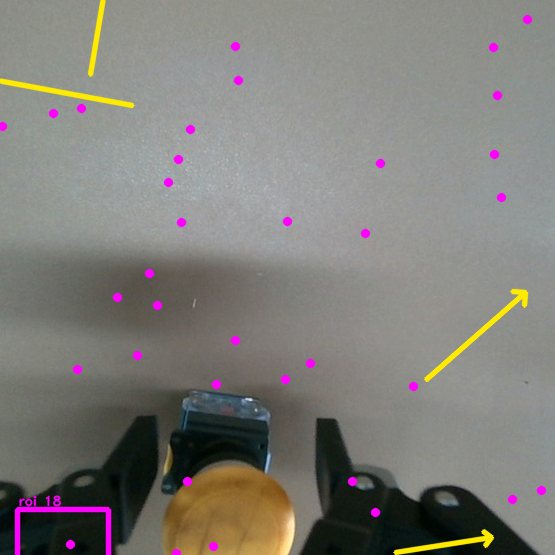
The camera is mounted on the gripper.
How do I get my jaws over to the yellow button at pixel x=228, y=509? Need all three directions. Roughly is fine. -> left by 1 mm / down by 2 mm / back by 37 mm
